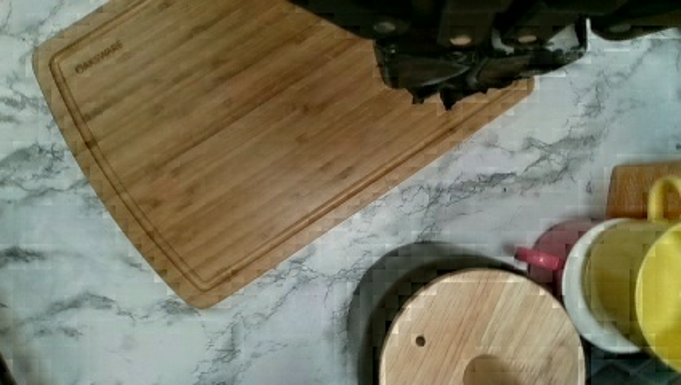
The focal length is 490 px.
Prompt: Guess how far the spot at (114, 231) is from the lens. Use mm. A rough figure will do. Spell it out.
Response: Four hundred seventy-eight millimetres.

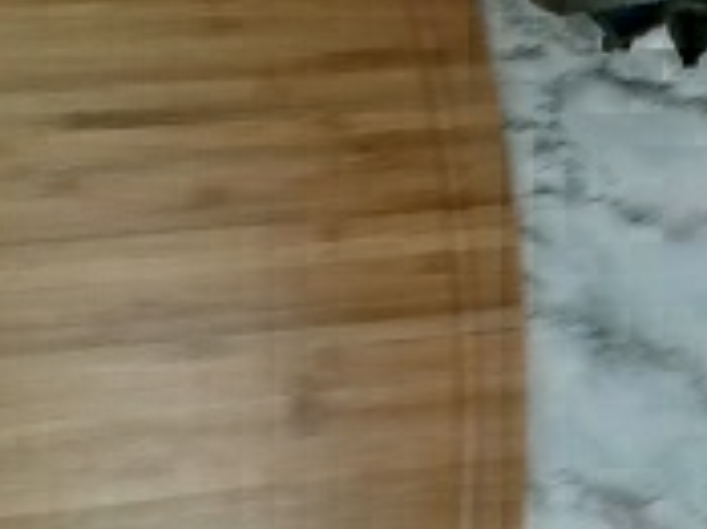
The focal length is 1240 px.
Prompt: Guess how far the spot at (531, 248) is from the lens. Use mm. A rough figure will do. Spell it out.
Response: Four hundred fifty-four millimetres.

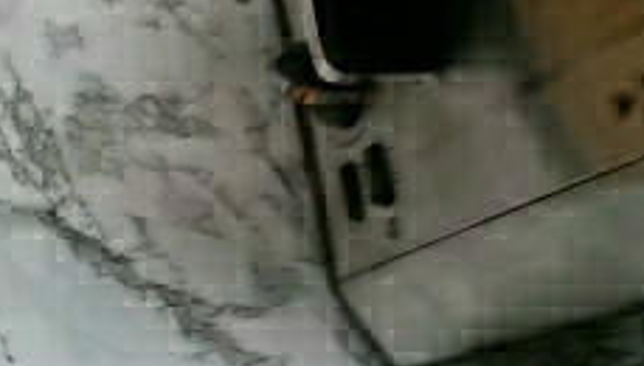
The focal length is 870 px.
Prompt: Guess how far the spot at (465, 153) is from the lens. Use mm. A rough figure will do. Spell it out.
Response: One hundred ninety millimetres.

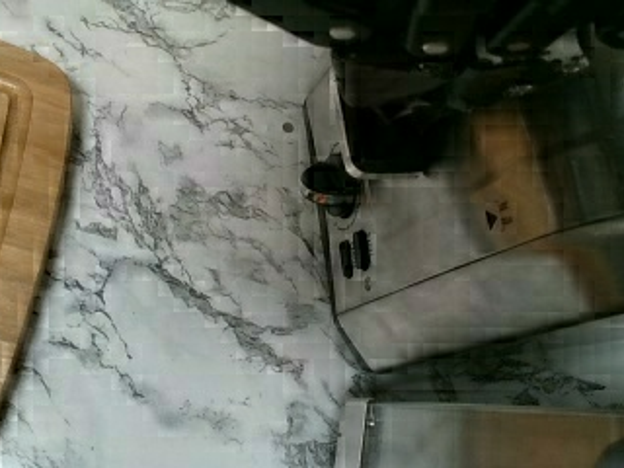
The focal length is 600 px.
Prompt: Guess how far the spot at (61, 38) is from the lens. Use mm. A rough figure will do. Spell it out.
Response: Two hundred ninety millimetres.

